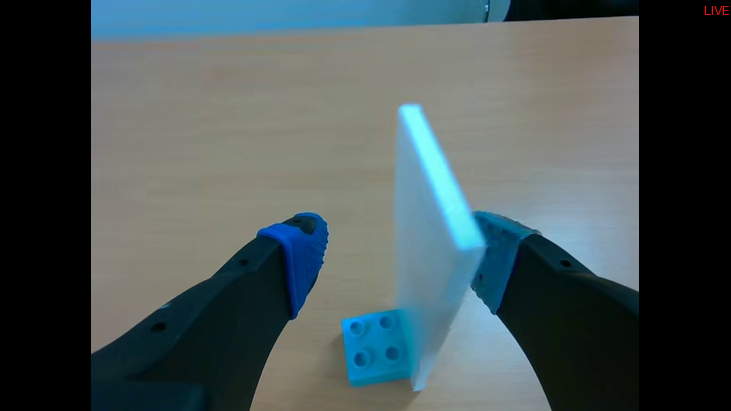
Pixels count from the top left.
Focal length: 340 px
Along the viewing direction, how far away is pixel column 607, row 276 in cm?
21.2
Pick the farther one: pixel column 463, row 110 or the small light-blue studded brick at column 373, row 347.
pixel column 463, row 110
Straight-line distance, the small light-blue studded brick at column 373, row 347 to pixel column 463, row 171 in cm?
16.0
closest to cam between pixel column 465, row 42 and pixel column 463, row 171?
pixel column 463, row 171
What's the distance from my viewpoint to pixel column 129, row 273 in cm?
22.6
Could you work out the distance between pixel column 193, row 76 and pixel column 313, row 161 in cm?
20.6
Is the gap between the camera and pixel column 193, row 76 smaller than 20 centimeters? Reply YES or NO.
NO
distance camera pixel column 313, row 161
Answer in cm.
28.3
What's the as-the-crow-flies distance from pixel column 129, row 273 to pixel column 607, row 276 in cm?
31.4
